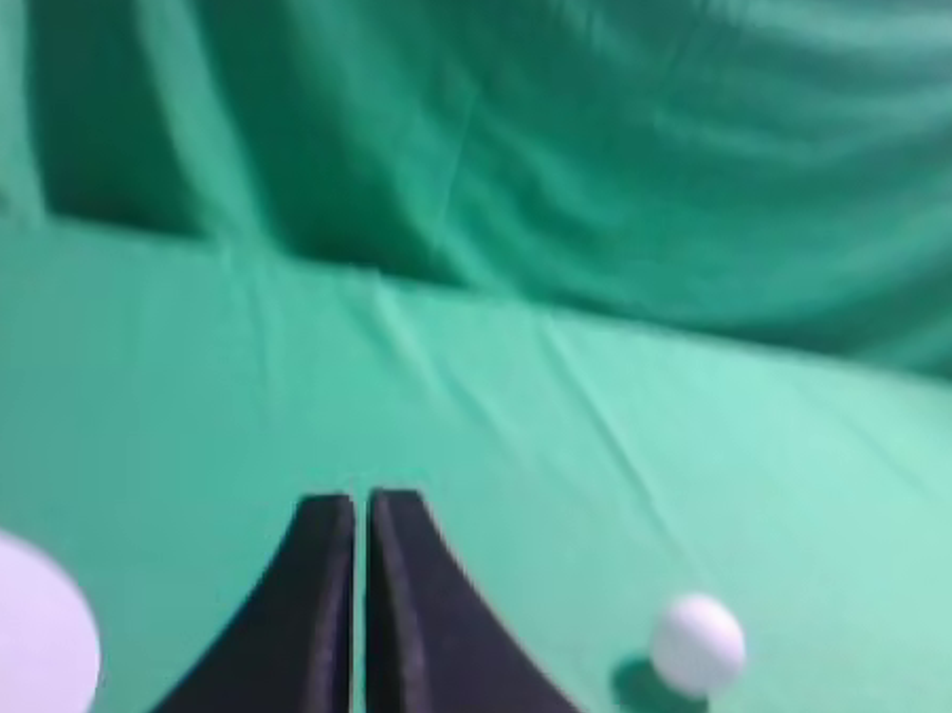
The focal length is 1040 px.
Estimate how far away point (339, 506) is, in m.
0.11
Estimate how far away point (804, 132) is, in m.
0.82
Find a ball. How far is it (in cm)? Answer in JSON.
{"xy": [699, 654], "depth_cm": 43.7}
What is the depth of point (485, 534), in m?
0.52
